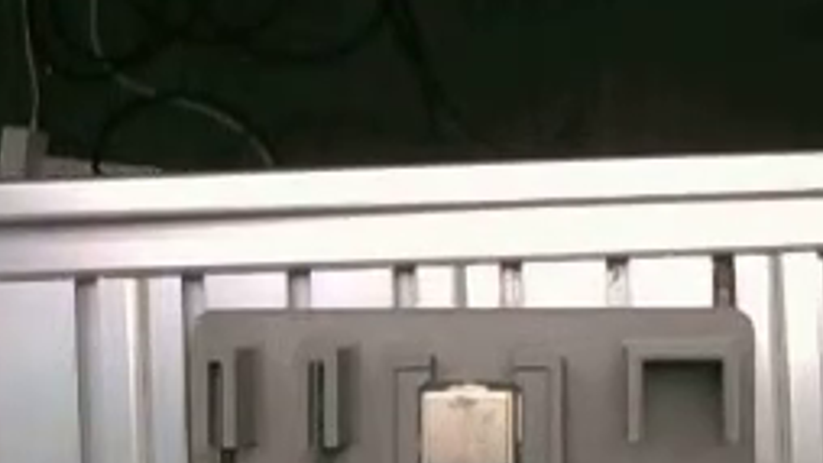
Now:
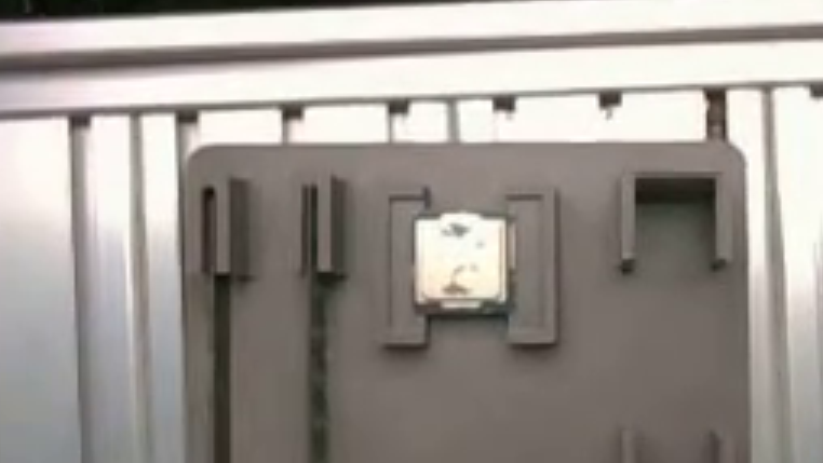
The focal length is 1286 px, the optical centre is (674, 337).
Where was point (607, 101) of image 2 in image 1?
[614, 265]
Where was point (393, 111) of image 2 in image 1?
[399, 275]
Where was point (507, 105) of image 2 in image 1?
[513, 268]
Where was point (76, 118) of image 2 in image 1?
[81, 279]
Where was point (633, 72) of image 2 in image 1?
[640, 236]
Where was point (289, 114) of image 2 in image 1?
[295, 277]
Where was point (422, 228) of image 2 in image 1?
[429, 400]
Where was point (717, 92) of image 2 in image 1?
[725, 256]
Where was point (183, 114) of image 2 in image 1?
[188, 276]
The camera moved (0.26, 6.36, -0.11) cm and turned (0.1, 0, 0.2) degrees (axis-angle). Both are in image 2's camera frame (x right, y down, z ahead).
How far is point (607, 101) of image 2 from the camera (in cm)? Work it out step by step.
In image 1: (614, 265)
Lens distortion: small
Corrected for the turn = (614, 265) rotated by (-0.1, 0, -0.2) degrees = (614, 267)
Shift in y = 267 − 101 = 166 px
Pixels from centre = 267 − 337 = -70 px
Depth = (focal length × move down − pixels from centre × move ahead) / shift = (1286 × 6.36 − (-70) × (-0.11)) / 166 = (8178.96 − 7.7) / 166 = 8171.26 / 166 = 49.2 cm
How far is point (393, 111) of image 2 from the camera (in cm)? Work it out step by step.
In image 1: (399, 275)
Lens distortion: small
Corrected for the turn = (399, 275) rotated by (-0.1, 0, -0.2) degrees = (399, 278)
Shift in y = 278 − 111 = 167 px
Pixels from centre = 278 − 337 = -59 px
Depth = (focal length × move down − pixels from centre × move ahead) / shift = (1286 × 6.36 − (-59) × (-0.11)) / 167 = (8178.96 − 6.49) / 167 = 8172.47 / 167 = 48.9 cm
